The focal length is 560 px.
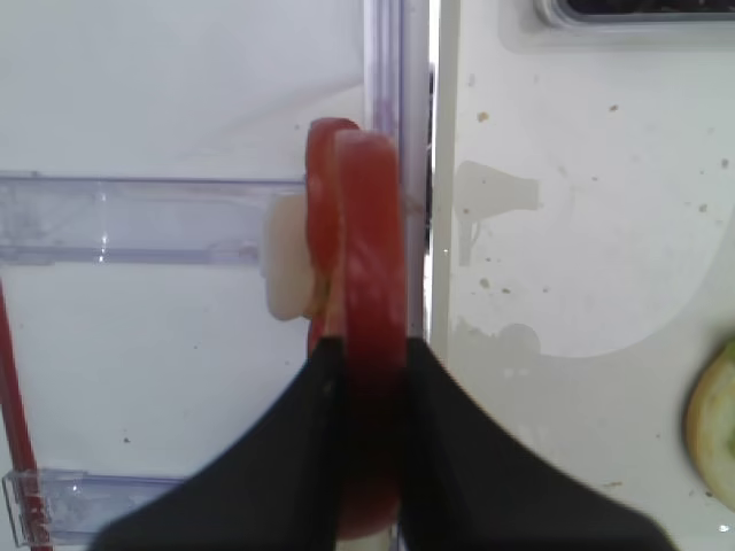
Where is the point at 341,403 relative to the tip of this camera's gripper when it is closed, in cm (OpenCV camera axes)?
(-0.6, 0.0, -2.0)

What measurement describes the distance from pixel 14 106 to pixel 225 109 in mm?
82

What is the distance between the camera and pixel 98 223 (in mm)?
228

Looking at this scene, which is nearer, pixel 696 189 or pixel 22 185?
pixel 696 189

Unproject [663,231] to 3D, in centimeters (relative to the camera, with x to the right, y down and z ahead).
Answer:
(10.9, -0.7, 20.9)

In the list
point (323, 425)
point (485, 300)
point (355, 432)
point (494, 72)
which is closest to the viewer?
point (323, 425)

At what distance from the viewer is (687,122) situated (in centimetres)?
19.8

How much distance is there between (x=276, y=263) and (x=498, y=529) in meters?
0.118

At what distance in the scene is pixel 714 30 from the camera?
0.190 meters

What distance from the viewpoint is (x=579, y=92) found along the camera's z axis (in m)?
0.199

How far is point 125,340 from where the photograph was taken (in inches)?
9.53

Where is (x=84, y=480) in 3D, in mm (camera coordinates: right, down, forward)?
(-132, 107, 264)

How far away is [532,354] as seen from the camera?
0.227 metres

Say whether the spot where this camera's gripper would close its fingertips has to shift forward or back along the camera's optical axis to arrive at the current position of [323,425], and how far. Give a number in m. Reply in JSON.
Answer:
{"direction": "back", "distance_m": 0.038}

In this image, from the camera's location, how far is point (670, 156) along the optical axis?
0.202 meters

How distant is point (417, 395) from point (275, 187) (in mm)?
142

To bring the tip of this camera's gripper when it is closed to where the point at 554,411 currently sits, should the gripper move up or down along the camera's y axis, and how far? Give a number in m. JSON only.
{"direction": "down", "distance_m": 0.039}

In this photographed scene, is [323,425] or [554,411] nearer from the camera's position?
[323,425]

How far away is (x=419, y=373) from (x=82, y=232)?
0.184 m

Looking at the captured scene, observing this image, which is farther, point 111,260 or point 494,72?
point 111,260

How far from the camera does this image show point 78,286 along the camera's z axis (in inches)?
9.32

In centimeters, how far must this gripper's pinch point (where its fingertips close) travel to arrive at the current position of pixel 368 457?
2.0

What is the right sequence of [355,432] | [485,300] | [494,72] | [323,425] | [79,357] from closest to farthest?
[323,425] < [355,432] < [494,72] < [485,300] < [79,357]

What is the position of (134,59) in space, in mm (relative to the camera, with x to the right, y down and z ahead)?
(-86, -70, 209)

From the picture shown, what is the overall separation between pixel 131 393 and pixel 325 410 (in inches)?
7.61

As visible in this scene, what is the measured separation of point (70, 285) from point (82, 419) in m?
0.064

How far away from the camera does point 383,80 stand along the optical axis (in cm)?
20.4
